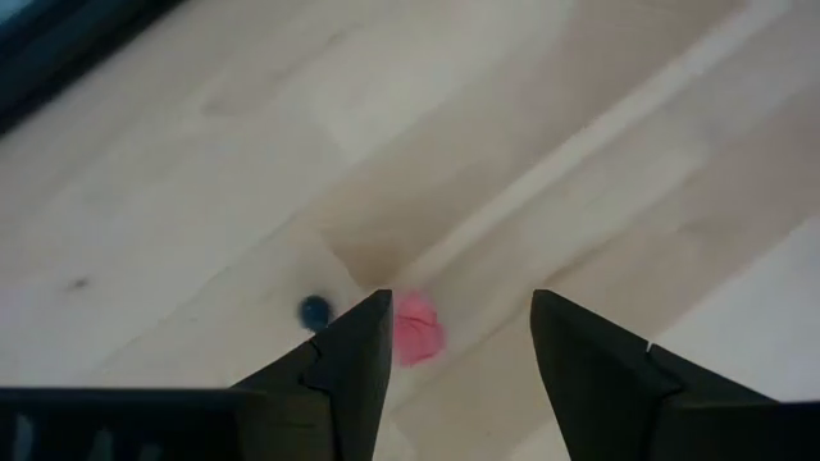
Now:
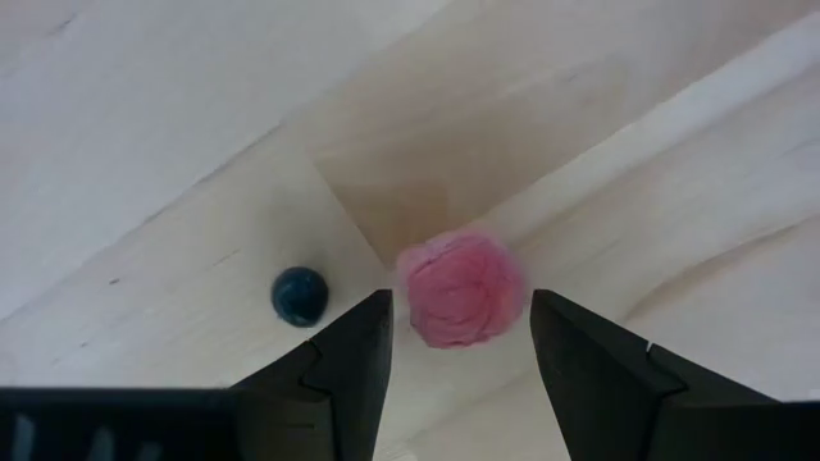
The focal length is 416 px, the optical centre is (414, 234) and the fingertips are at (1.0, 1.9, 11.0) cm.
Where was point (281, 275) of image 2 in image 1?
[302, 301]
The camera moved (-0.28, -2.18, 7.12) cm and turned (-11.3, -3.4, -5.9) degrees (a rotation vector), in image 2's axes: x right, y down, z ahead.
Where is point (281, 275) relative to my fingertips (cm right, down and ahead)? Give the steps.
In image 1: (302, 301)
Lens distortion: small
Corrected for the turn = (302, 301) rotated by (11.3, 3.4, 5.9) degrees = (327, 208)
Parallax in y = 208 - 275 = -67 px
Pixels from centre = 208 - 234 = -26 px
Depth = (focal length * move down - pixels from centre * move ahead) / parallax = (416 * (-2.18) - (-26) * 7.12) / (-67) = (-906.88 - (-185.12)) / (-67) = -721.76 / (-67) = 10.8 cm
Right of the camera = (x - centre x) * depth / focal length = (281 - 414) * 10.8 / 416 = -3.5 cm
Down from the camera = (y - centre y) * depth / focal length = (275 - 234) * 10.8 / 416 = 1.1 cm
From the fingertips = (right, down, depth) - fingertips = (-3.5, 1.1, 10.8) - (1.0, 1.9, 11.0) = (-4.5, -0.8, -0.2) cm
Would the fingertips close on that exact spot? maybe
